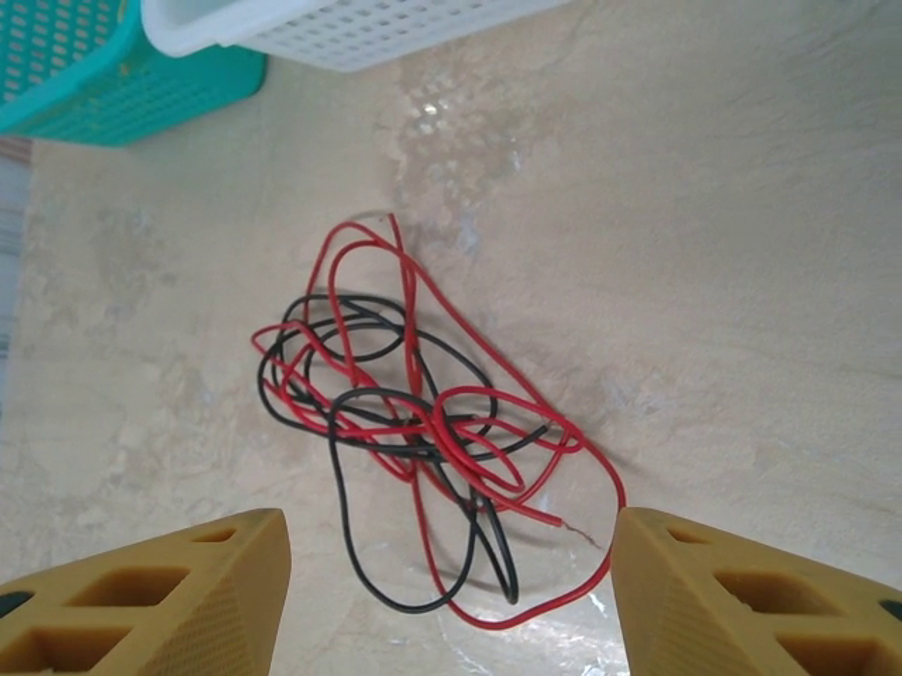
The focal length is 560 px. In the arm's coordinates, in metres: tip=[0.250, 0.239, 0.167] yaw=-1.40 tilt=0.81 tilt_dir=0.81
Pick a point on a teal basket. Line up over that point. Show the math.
Teal basket: pixel (82, 76)
Where the gripper would land: (658, 469)
Gap right in the image ≈ -0.264 m
Gap up in the image ≈ 0.204 m
Image right, in the arm's axes = (cos(yaw), sin(yaw)) = (cos(-1.40), sin(-1.40)) = (0.170, -0.985)
Image up, in the arm's axes = (-sin(yaw), cos(yaw)) = (0.985, 0.170)
Move = gap right · image right + gap up · image up = -0.264 · (0.170, -0.985) + 0.204 · (0.985, 0.170) = (0.156, 0.295) m
Target = tip + move = (0.250, 0.239) + (0.156, 0.295) = (0.406, 0.534) m
Length of the move = √(0.156² + 0.295²) = 0.334 m
Lined up before the move (within 0.02 m)? 0.334 ≥ 0.02, so no
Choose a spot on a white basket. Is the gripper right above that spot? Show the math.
White basket: pixel (346, 35)
Where the gripper would land: (658, 469)
Gap right in the image ≈ -0.121 m
Gap up in the image ≈ 0.205 m
Image right, in the arm's axes = (cos(yaw), sin(yaw)) = (cos(-1.40), sin(-1.40)) = (0.170, -0.985)
Image up, in the arm's axes = (-sin(yaw), cos(yaw)) = (0.985, 0.170)
Move = gap right · image right + gap up · image up = -0.121 · (0.170, -0.985) + 0.205 · (0.985, 0.170) = (0.181, 0.154) m
Target = tip + move = (0.250, 0.239) + (0.181, 0.154) = (0.431, 0.393) m
Length of the move = √(0.181² + 0.154²) = 0.238 m
Lined up (within 0.02 m)? 0.238 ≥ 0.02, so no
